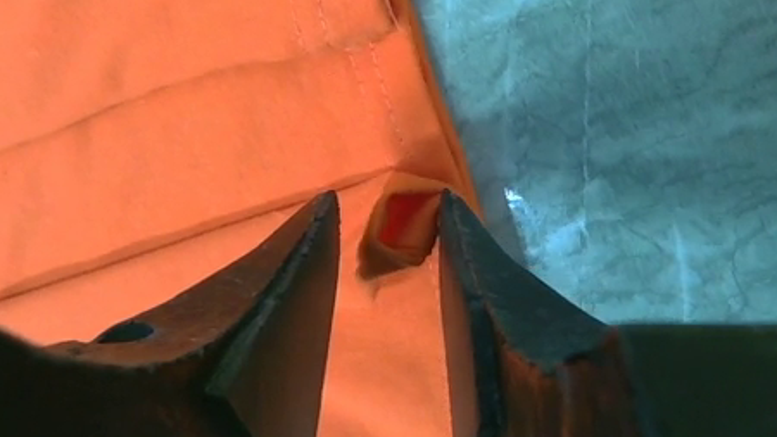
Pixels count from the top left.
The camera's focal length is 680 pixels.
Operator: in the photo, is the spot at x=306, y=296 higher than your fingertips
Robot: No.
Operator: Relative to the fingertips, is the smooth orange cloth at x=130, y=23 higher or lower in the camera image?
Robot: Higher.
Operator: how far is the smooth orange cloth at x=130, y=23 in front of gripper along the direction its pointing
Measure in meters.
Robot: About 0.053 metres.
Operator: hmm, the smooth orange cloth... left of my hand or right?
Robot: Left.
